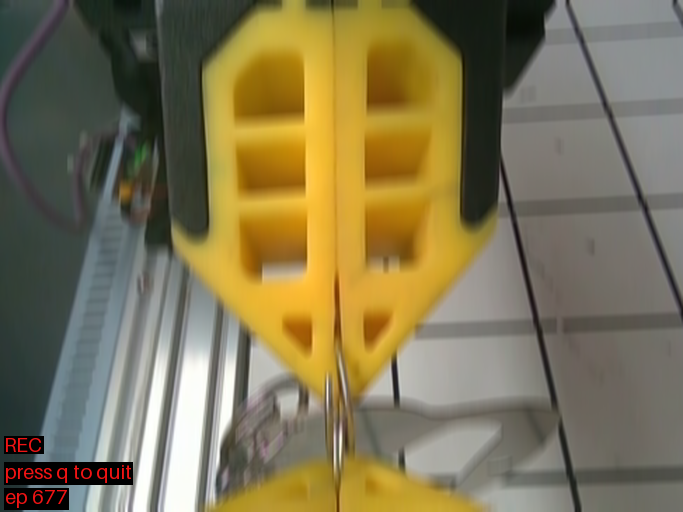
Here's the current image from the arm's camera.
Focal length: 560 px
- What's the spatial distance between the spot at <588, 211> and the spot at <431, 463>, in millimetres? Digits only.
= 230
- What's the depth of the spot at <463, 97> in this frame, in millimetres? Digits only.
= 85
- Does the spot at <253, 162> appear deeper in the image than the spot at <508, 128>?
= No.
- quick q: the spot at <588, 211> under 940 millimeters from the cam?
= Yes.
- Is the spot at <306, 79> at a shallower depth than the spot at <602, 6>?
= Yes.
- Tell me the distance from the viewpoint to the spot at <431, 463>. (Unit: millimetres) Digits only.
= 333
